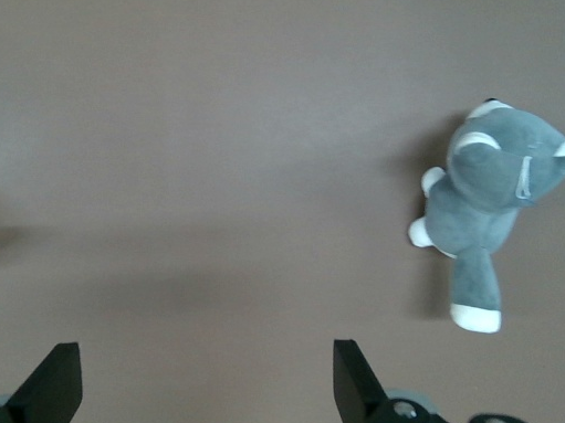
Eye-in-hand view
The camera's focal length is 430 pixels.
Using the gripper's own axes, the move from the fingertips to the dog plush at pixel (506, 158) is 29.9 cm right, 6.3 cm up and 28.9 cm forward.
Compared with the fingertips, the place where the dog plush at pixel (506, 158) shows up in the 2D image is higher.
